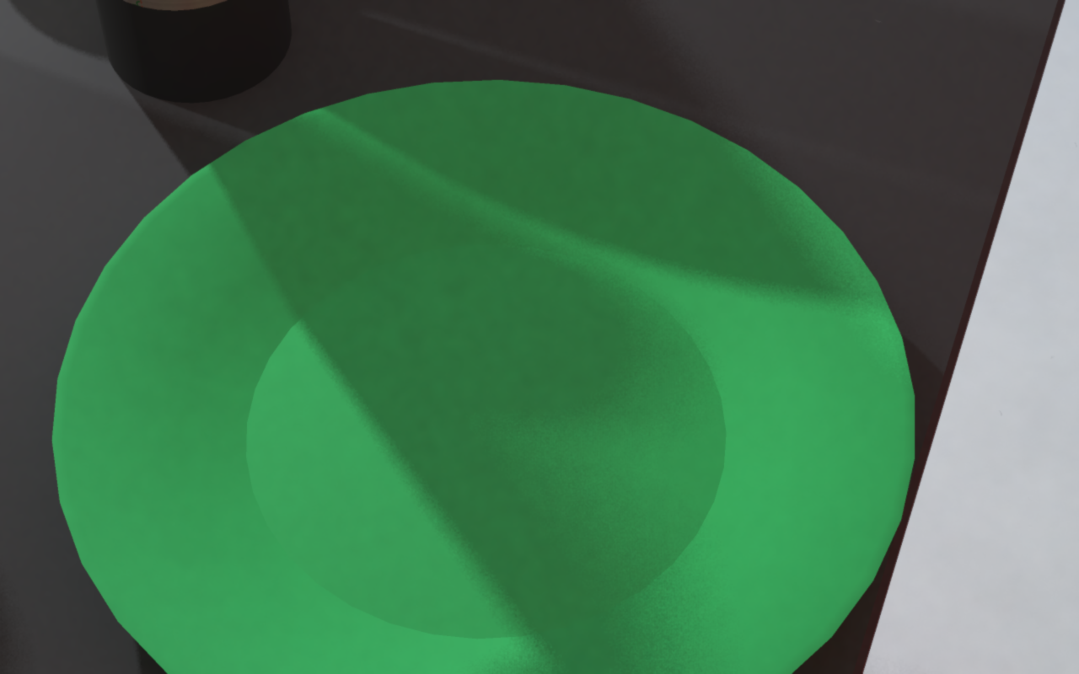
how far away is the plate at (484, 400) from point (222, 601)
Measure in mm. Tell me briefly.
Measured in 3D, the distance from point (222, 601) to the plate at (484, 400) is 97 millimeters.

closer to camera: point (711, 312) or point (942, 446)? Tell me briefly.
Between point (711, 312) and point (942, 446), the one that comes first in depth is point (711, 312).

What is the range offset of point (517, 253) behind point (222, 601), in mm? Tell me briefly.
The distance from the camera to point (517, 253) exceeds that to point (222, 601) by 83 millimeters.

